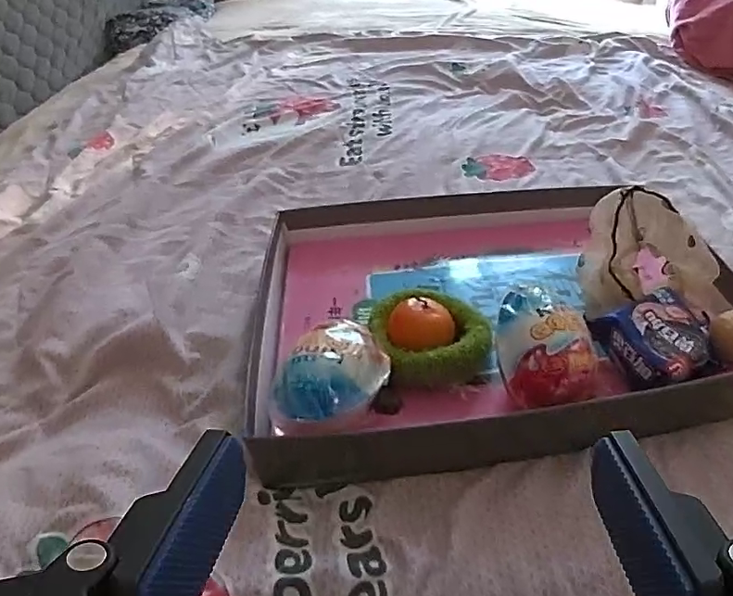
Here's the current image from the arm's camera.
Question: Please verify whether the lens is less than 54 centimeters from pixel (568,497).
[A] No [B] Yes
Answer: [B]

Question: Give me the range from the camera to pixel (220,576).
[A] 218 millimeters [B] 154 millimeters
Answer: [A]

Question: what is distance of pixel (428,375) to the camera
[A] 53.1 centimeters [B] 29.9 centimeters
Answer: [B]

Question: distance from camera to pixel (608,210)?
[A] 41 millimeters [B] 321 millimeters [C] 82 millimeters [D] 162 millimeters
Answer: [B]

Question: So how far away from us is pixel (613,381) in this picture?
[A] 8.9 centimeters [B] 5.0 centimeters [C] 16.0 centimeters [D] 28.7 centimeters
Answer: [D]

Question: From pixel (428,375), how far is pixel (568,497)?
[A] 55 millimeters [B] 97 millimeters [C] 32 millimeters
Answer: [B]

